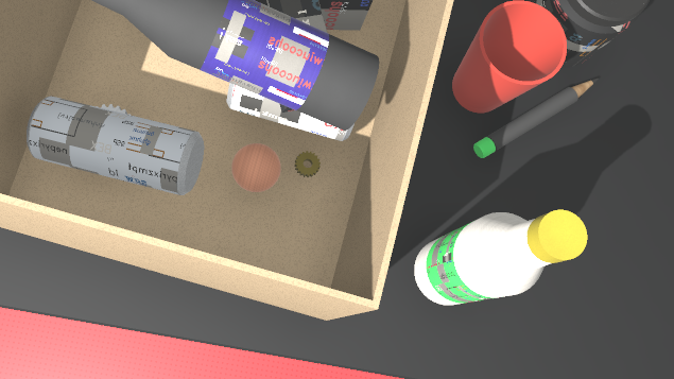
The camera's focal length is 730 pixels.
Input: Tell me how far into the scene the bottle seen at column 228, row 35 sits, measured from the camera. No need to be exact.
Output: 48 centimeters
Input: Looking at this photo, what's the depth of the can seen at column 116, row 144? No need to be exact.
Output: 56 centimeters
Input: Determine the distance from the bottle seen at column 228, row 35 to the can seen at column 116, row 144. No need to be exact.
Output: 14 centimeters
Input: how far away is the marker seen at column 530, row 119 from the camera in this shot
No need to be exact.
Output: 69 centimeters
